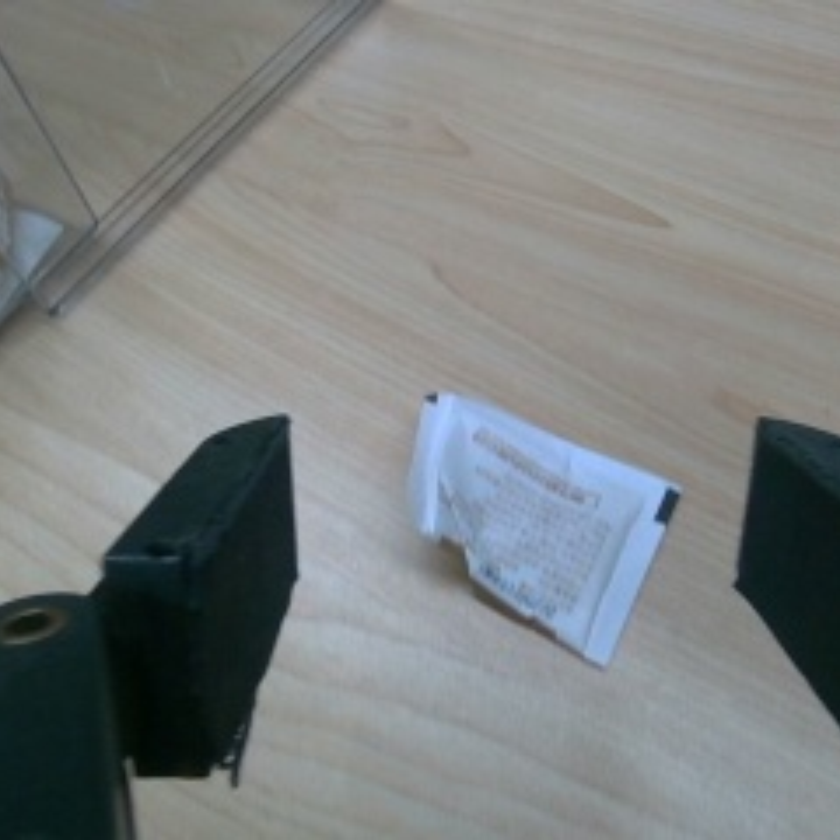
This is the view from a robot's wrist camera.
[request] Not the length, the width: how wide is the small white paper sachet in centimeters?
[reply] Around 4.2 cm.
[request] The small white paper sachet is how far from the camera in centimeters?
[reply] Around 18.4 cm.
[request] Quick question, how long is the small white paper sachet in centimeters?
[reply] Around 6.0 cm.
